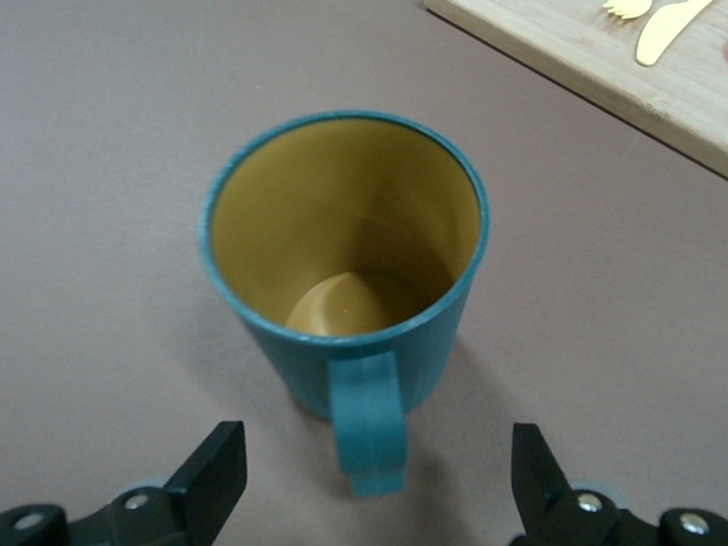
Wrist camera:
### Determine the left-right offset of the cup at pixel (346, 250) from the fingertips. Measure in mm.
18 mm left.

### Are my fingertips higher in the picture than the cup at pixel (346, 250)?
No.

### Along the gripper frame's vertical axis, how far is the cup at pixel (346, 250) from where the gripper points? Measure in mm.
65 mm up.

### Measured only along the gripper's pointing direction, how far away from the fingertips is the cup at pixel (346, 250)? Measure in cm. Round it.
6 cm.

